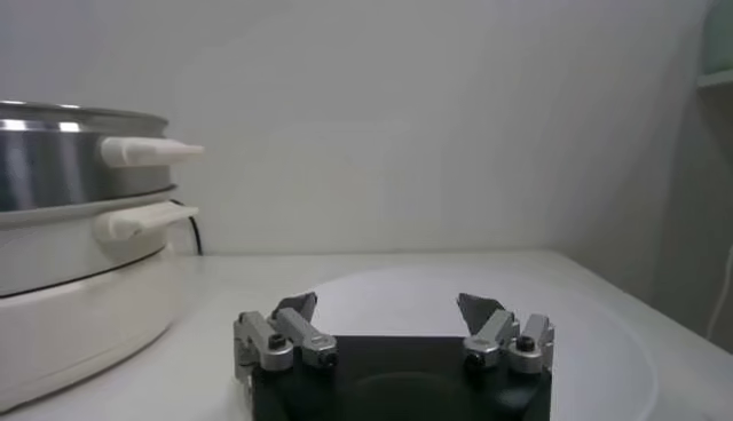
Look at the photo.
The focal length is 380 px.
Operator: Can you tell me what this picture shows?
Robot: A two-fingered gripper faces a pale round plate-like disc on a white surface, with a stacked steamer-like appliance on the left and a plain wall behind.
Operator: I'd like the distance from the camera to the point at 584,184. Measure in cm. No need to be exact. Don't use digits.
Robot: sixty-five centimetres
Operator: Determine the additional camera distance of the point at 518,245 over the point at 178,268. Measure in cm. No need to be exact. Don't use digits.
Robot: twenty-six centimetres
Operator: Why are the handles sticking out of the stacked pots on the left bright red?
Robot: Those handles aren't red; they are a creamy white.
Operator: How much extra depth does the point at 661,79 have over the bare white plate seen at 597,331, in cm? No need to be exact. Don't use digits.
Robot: twenty-seven centimetres
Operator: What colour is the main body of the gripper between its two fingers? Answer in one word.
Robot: Black
